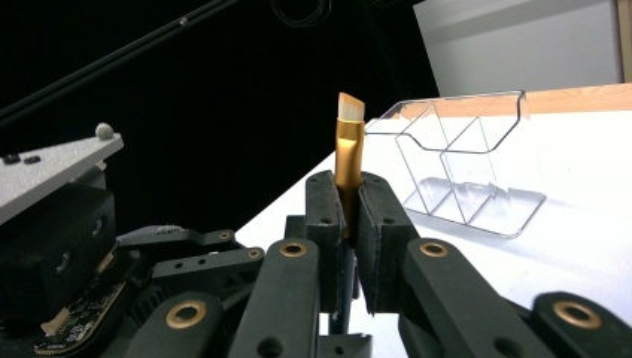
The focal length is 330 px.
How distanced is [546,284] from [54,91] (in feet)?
3.422

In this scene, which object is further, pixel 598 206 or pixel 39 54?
pixel 39 54

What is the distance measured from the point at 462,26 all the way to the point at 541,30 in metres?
0.287

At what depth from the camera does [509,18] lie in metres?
1.233

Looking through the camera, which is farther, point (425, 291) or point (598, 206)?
point (598, 206)

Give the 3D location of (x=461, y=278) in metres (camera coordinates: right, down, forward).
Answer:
(0.028, 0.019, 0.061)

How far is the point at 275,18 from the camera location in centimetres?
108.6

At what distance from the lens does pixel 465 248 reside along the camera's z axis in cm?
27.4

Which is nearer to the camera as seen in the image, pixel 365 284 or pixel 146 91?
pixel 365 284

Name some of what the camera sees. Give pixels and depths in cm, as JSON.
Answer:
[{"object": "small brush", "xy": [346, 142], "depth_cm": 9.9}]

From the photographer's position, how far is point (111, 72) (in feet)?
2.818

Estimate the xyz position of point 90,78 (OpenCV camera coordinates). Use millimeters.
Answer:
(-586, -261, 836)

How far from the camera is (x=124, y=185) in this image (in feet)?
2.963

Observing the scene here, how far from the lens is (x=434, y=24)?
1420mm

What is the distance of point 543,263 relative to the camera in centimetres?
23.0

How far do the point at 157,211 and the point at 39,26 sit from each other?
1.772 ft

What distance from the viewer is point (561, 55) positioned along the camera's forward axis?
119.9 centimetres

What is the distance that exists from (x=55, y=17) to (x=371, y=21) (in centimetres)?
101.3
